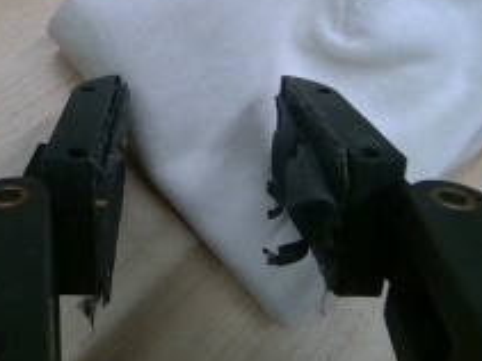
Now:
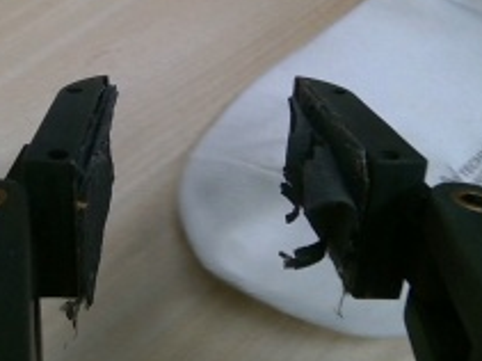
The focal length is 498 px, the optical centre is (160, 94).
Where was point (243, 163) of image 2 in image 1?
hidden
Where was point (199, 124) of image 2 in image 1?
hidden
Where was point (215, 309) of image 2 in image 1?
out of view
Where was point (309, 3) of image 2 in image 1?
out of view
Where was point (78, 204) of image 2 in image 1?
on the gripper
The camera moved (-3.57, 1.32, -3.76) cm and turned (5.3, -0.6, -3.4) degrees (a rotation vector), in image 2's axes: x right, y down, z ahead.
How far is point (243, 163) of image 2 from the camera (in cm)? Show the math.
Match in image 1: hidden, so can't triangulate
Depth by eye ≈ 14.1 cm
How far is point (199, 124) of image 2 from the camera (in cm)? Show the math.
Match in image 1: hidden, so can't triangulate
Depth by eye ≈ 14.6 cm
